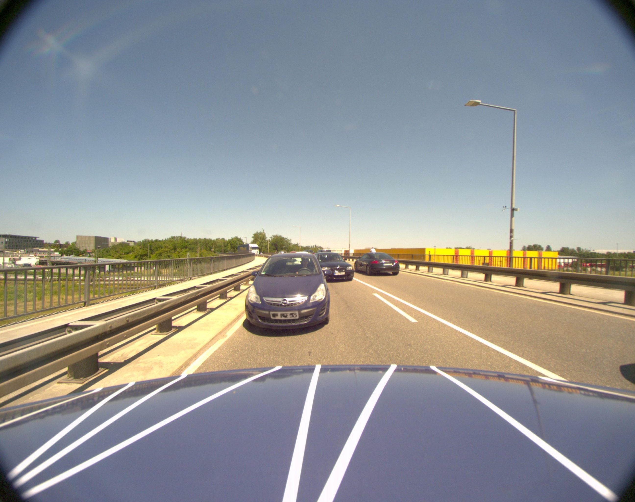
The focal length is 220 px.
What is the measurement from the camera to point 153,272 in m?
7.46

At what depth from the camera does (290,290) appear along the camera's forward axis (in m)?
4.33

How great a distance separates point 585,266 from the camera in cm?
803

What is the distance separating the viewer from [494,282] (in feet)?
32.6

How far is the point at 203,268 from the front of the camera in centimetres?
1114

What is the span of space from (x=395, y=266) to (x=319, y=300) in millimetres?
8532

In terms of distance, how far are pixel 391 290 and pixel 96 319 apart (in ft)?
28.4

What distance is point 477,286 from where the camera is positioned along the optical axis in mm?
8773

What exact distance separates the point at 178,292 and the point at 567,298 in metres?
12.2

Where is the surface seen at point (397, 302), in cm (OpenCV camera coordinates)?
(245, 151, 694)

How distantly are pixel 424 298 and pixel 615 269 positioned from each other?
6440 millimetres

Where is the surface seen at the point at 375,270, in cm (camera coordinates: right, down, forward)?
(301, 89, 1183)

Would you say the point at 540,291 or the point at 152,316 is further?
the point at 540,291

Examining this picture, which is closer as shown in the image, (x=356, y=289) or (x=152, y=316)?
(x=152, y=316)

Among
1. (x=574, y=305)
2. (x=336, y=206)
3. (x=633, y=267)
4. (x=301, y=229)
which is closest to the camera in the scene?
(x=574, y=305)

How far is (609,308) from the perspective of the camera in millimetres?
5510

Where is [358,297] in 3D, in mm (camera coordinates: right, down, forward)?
(1360, 1516, 7712)

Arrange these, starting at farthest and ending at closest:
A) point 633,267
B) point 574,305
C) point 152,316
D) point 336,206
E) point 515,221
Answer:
point 336,206
point 515,221
point 633,267
point 574,305
point 152,316

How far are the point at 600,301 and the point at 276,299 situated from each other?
346 inches

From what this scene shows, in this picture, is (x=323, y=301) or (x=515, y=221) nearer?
(x=323, y=301)

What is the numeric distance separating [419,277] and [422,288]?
3623 millimetres

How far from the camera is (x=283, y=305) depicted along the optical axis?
3853mm

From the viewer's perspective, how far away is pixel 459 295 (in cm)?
768
